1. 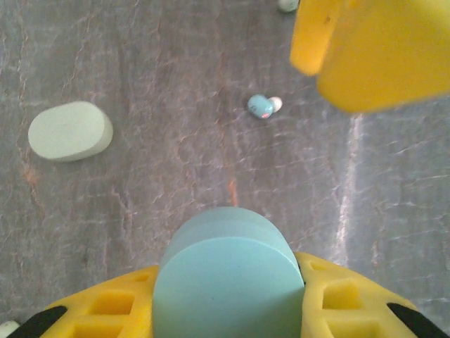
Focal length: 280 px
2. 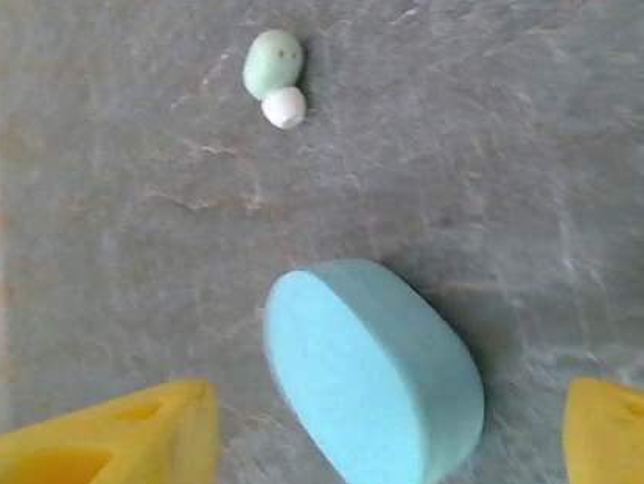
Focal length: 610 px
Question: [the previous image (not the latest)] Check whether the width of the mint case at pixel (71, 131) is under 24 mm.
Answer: nope

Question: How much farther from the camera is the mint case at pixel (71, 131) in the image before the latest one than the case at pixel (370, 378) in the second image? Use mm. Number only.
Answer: 80

